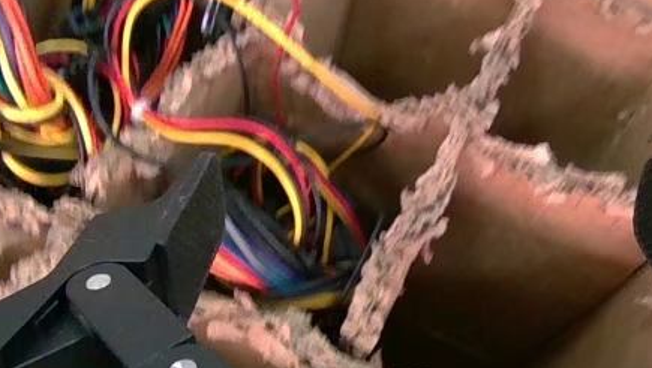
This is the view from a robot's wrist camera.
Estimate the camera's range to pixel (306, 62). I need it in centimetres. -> approximately 20.9 cm
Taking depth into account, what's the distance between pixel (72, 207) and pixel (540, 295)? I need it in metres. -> approximately 0.177 m
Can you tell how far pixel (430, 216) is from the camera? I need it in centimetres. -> approximately 19.3 cm
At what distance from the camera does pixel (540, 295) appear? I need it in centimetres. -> approximately 26.0 cm
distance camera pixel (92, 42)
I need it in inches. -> approximately 8.6 in
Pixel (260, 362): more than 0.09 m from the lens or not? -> yes
